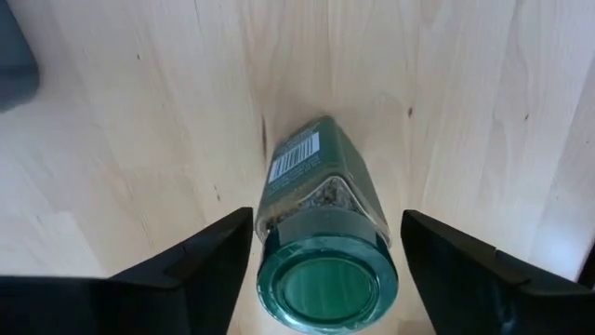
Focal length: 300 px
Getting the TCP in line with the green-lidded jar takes 0.2 centimetres left and 0.3 centimetres down.
